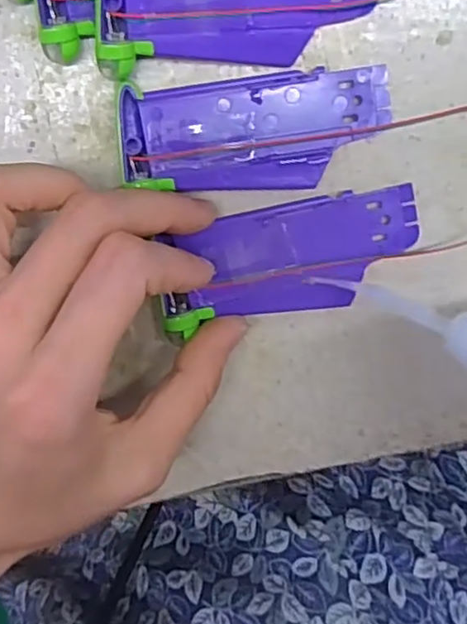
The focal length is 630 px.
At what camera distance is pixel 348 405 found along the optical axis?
9.59 inches

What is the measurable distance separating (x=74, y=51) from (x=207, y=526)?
26.3 cm

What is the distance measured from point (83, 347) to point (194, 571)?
0.216 m

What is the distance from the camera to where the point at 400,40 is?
0.207 meters

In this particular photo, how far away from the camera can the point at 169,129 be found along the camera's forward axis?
0.664 ft

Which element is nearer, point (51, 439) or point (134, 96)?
point (51, 439)

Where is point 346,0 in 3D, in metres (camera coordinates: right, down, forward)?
(0.036, -0.102, 0.197)

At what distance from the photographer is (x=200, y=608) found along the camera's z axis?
12.94 inches

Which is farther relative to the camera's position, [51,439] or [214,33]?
[214,33]

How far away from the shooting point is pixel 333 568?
327mm

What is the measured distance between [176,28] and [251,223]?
6.9 cm

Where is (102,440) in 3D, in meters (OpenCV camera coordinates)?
(-0.040, 0.036, 0.189)

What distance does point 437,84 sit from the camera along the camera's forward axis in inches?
8.40

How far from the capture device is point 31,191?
0.563 feet

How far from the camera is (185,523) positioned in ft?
1.206

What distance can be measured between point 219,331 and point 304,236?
1.72 inches

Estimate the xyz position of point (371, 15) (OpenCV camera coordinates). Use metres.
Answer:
(0.045, -0.099, 0.203)

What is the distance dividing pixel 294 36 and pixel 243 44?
1.7cm

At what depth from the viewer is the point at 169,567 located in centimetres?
35.2

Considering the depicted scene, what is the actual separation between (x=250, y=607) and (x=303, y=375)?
13.9cm
